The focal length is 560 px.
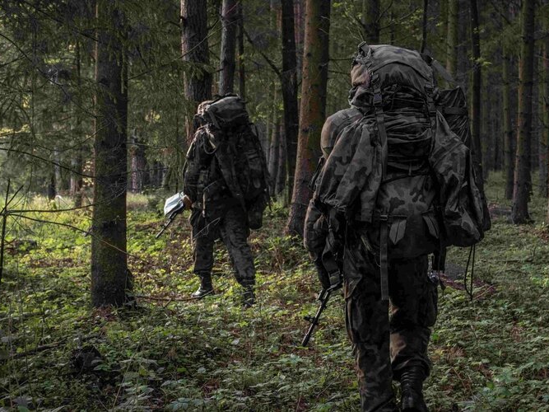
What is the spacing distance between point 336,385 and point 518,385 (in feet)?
4.41

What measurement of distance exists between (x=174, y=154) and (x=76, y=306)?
253 centimetres

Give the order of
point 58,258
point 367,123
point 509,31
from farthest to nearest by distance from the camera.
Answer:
point 509,31 > point 58,258 > point 367,123

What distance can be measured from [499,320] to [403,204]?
3101 millimetres

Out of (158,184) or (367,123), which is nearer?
(367,123)

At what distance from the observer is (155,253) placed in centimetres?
1119

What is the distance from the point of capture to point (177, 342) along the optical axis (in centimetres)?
500

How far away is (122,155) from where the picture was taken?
6.30 m

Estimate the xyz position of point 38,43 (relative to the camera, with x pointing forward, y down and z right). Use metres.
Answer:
(5.14, -1.46, -2.11)

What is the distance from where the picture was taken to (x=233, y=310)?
6593mm

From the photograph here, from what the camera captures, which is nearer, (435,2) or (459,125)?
(459,125)

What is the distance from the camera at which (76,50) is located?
5.67 meters

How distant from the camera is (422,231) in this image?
356 centimetres

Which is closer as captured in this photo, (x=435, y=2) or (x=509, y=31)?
(x=509, y=31)

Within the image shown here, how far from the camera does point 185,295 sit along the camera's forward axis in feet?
25.9

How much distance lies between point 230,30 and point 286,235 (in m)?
4.19

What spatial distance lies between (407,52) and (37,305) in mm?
5158

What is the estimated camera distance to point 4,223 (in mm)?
4036

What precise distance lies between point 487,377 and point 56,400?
3.18 m

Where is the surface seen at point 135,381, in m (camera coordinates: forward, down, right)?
(4.14, 1.28, -1.01)

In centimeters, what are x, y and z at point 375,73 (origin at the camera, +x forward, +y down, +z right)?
(366, -87, 67)

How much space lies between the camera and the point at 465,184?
11.9 feet

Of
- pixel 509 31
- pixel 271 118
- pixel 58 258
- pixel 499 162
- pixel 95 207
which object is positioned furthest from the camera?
pixel 499 162
